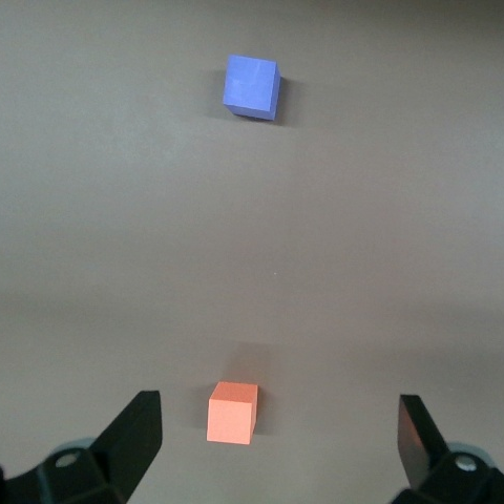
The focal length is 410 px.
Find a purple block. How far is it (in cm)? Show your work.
Location: (251, 85)
Opposite edges: (224, 83), (280, 92)
Apparent size = sqrt((280 - 224)^2 + (92 - 83)^2) = 57 px
Physical size ≈ 7.2 cm
Depth = focal length * physical size / apparent size = 410 * 7.2 / 57 = 51.8 cm
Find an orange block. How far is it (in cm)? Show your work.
Location: (231, 413)
Opposite edges: (229, 443), (234, 383)
Apparent size = sqrt((234 - 229)^2 + (443 - 383)^2) = 60 px
Physical size ≈ 8.4 cm
Depth = focal length * physical size / apparent size = 410 * 8.4 / 60 = 57.4 cm
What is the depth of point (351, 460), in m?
0.637
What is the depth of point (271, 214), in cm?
58.5
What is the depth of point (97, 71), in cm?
56.0
